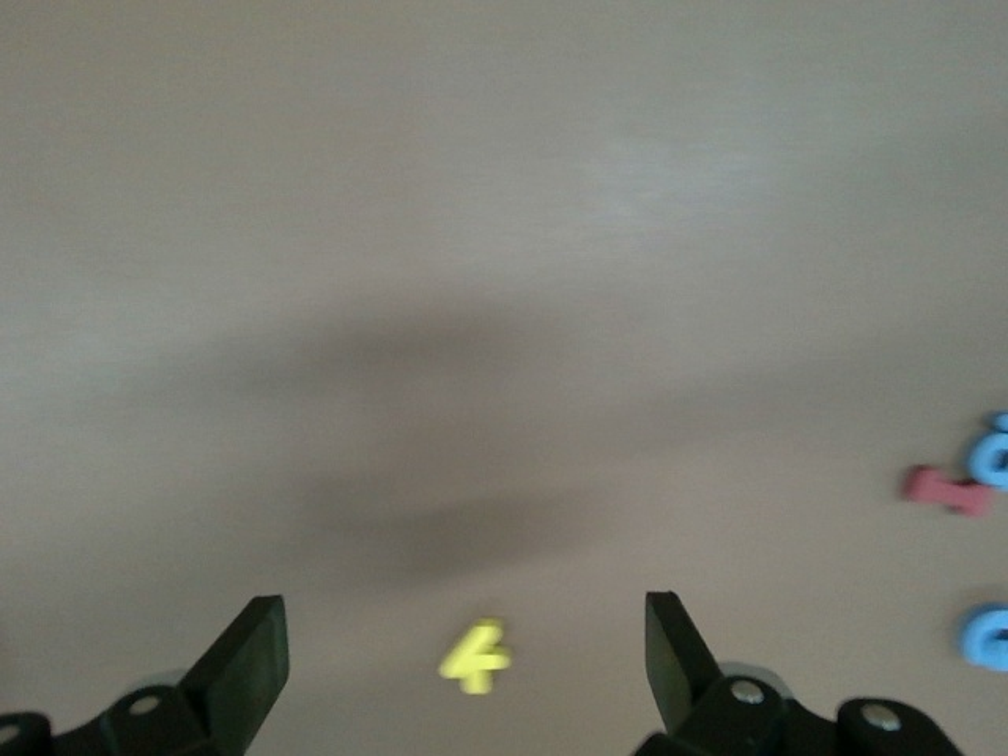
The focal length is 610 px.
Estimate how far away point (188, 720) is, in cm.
9.9
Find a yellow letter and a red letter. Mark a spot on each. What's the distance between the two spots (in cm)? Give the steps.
Yellow letter: at (476, 657), depth ≈ 29.0 cm
Red letter: at (947, 490), depth ≈ 27.1 cm
Offset in the image plane ≈ 22.8 cm
Depth offset = 29.0 - 27.1 = 1.9 cm
Distance = √(offset in the image plane² + depth offset²) = √(22.8² + 1.9²) = 22.9 cm
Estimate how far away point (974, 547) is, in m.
0.28
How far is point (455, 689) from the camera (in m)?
0.30
